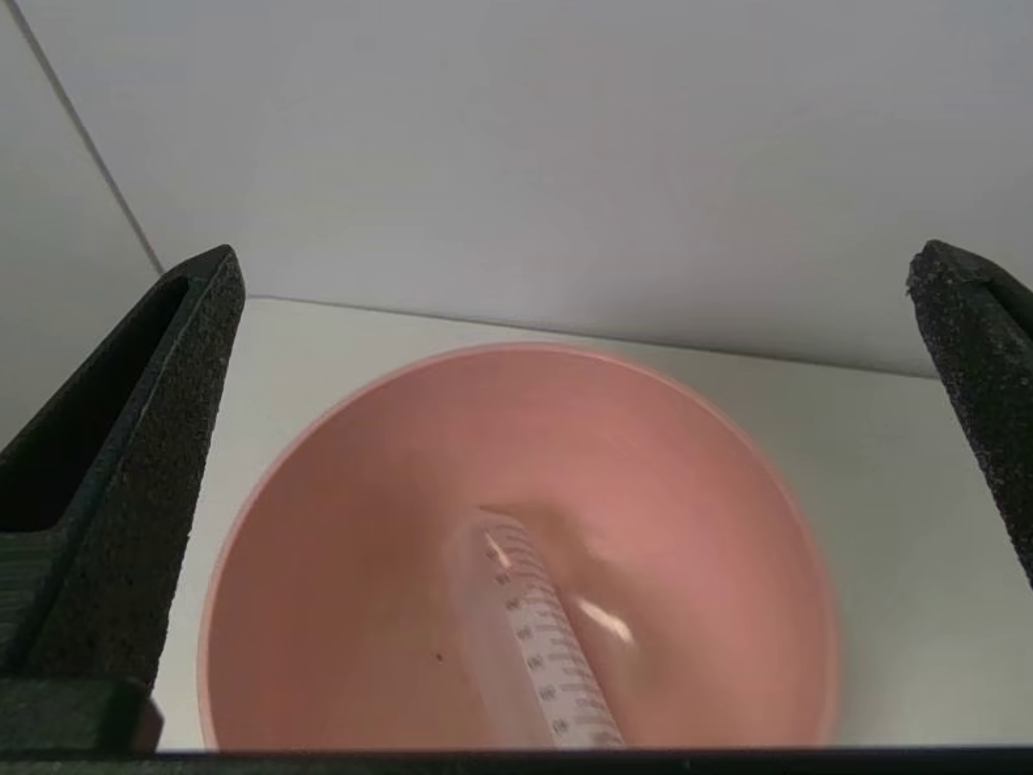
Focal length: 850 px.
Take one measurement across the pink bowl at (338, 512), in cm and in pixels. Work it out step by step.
True size ≈ 14.6 cm
Edges: (223, 547), (814, 545)
Size in pixels = √((814 - 223)² + (547 - 545)²) = 591 px
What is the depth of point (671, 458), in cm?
24.7
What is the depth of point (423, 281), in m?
0.34
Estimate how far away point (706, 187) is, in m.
0.28
